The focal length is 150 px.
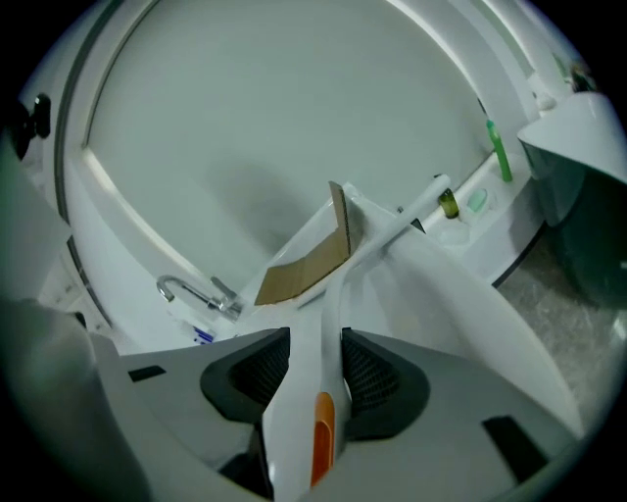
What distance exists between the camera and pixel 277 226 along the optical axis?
0.55 metres

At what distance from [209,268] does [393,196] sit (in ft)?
2.89

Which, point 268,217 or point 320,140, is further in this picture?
point 268,217

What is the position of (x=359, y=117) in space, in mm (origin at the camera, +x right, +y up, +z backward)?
(140, 428, -362)

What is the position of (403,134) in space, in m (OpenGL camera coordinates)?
(0.297, 0.395, -0.376)

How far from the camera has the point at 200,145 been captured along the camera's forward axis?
39.2 cm

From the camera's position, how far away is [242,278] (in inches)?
26.71

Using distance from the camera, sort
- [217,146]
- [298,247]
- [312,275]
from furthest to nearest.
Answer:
[217,146]
[298,247]
[312,275]

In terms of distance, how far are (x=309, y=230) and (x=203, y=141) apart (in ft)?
1.74

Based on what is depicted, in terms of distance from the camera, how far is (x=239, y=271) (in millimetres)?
652

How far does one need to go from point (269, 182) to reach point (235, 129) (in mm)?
225

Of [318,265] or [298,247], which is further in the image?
[298,247]

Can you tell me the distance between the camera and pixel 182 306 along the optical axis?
0.52 m

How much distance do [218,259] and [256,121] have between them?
0.58 m

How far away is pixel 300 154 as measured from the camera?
1.401 ft

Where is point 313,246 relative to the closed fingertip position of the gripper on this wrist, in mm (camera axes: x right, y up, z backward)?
(5, 66, -222)

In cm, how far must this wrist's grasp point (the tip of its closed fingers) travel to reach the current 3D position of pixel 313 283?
14.2

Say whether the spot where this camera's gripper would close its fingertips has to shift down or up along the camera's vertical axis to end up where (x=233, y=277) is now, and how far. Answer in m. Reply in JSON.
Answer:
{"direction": "down", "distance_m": 0.073}

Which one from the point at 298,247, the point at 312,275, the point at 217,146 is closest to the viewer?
the point at 312,275

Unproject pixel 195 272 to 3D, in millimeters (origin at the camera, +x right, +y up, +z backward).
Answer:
(-622, -102, -648)

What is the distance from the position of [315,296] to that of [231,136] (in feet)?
1.86

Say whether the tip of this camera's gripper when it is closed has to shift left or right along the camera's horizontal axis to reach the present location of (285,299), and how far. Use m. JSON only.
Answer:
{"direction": "left", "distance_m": 0.049}

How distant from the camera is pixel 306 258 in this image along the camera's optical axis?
1.074 ft

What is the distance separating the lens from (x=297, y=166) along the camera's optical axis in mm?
445

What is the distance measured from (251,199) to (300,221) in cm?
19.7

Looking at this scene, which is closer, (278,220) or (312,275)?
(312,275)

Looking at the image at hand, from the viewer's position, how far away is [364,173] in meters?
0.45
